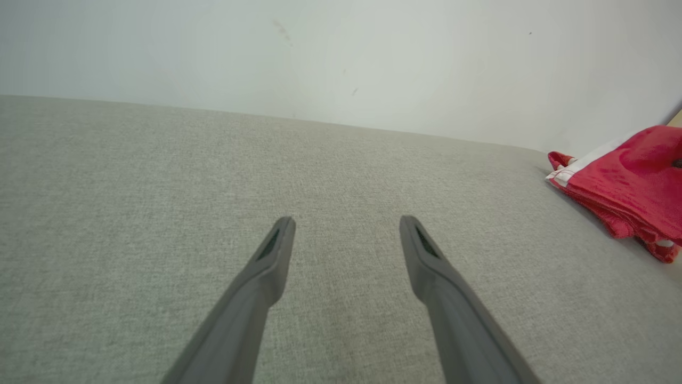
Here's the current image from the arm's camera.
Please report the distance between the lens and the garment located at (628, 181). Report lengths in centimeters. 30.7 centimeters
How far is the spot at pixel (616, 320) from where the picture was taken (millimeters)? 188 millimeters
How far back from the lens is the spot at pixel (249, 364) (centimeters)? 6.3 centimeters
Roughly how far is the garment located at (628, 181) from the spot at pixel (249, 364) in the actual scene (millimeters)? 459 millimeters
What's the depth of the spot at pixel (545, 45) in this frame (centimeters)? 61.1 centimeters
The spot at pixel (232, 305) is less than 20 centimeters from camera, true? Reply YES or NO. YES
